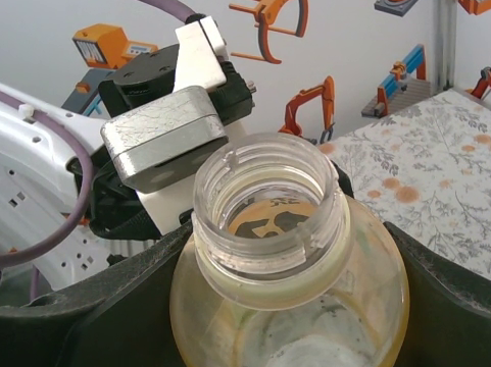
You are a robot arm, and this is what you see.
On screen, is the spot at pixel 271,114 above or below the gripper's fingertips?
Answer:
In the camera image, the spot at pixel 271,114 is above the gripper's fingertips.
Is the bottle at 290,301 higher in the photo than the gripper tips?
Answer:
No.
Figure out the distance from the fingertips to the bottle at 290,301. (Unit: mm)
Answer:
62 millimetres in a straight line.
